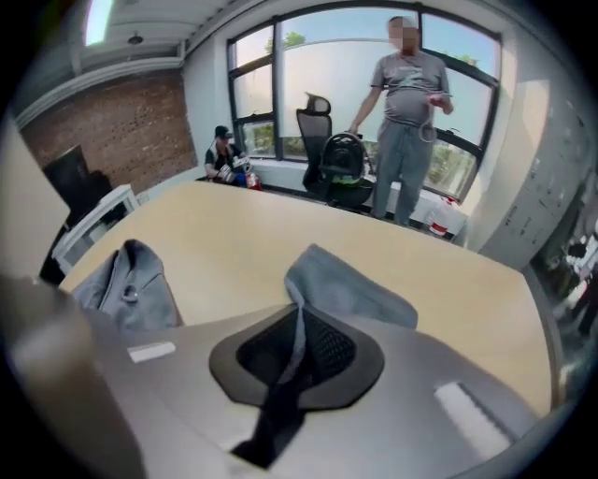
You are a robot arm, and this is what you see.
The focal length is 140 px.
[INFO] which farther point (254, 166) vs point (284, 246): Point (254, 166).
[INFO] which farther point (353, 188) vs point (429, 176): Point (429, 176).
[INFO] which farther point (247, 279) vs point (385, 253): Point (385, 253).
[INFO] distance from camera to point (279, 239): 18.1 cm.
